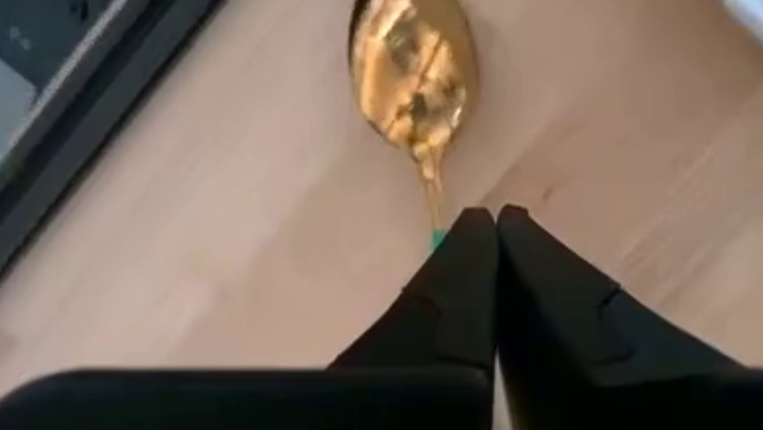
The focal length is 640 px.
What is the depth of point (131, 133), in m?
0.22
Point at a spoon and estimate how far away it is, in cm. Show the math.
Location: (415, 60)
Opposite edges: (360, 112), (478, 88)
Size in pixels = √((478 - 360)² + (112 - 88)²) = 120 px
Real size ≈ 4.0 cm
Depth = focal length × real size / size in pixels = 640 × 4.0 / 120 = 21.3 cm
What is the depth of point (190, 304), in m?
0.22
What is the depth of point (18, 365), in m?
0.23
